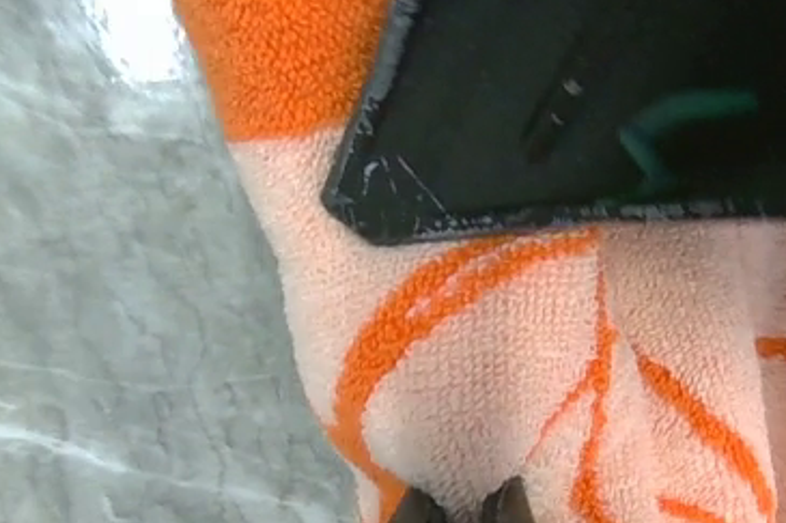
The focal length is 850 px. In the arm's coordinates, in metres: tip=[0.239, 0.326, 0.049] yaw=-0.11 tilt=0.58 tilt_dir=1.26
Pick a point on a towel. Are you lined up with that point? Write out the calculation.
Towel: pixel (767, 425)
Spot straight below the gripper: (453, 418)
Gap right in the image ≈ 0.066 m
Gap up in the image ≈ 0.001 m
Image right, in the arm's axes = (cos(yaw), sin(yaw)) = (cos(-0.11), sin(-0.11)) = (0.994, -0.110)
Image up, in the arm's axes = (-sin(yaw), cos(yaw)) = (0.110, 0.994)
Move = gap right × image right + gap up × image up = 0.066 × (0.994, -0.110) + 0.001 × (0.110, 0.994) = (0.066, -0.006) m
Target = tip + move = (0.239, 0.326) + (0.066, -0.006) = (0.305, 0.320) m
Distance to move = √(0.066² + (-0.006)²) = 0.066 m
Lined up (within 0.02 m)? 0.066 ≥ 0.02, so no
